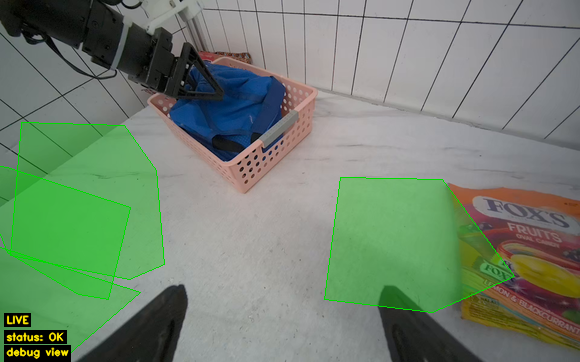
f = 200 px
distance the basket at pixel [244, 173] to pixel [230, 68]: 22.8 cm
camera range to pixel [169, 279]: 28.4 cm
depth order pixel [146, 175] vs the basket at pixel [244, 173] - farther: Pixel [146, 175]
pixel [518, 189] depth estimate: 27.2 cm
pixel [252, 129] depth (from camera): 35.1 cm
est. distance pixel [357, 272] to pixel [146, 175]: 42.1 cm
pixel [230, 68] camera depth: 41.0 cm
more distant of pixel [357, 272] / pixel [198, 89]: Pixel [198, 89]
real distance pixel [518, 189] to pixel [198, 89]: 46.9 cm
